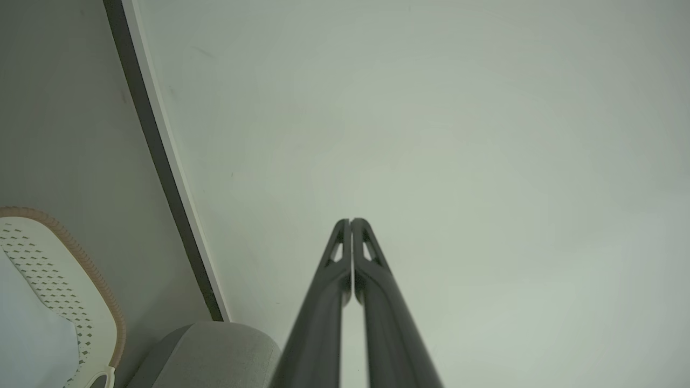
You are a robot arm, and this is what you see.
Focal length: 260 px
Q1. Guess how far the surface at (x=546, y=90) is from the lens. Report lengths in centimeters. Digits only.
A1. 56.7

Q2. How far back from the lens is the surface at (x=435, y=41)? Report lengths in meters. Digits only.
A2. 0.531

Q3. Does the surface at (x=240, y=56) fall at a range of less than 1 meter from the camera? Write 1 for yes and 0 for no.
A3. 1

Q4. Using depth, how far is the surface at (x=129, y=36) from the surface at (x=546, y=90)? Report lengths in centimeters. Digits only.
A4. 90.1

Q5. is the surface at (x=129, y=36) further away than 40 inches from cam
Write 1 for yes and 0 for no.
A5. 0

